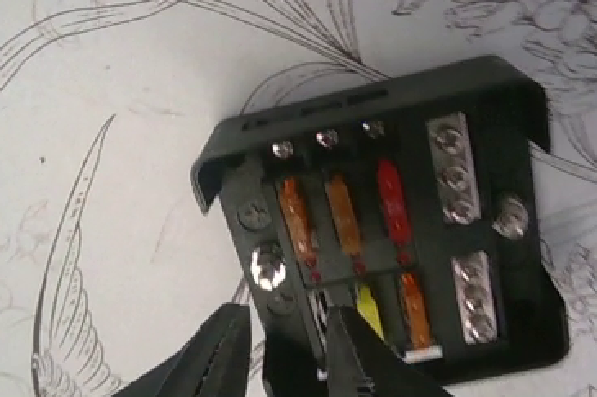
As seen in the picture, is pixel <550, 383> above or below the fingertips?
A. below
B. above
A.
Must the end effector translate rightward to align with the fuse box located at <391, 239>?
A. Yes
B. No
A.
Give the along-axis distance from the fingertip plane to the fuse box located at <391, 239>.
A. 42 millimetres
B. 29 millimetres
B.
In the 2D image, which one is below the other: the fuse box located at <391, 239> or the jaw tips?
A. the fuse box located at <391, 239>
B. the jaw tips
B.
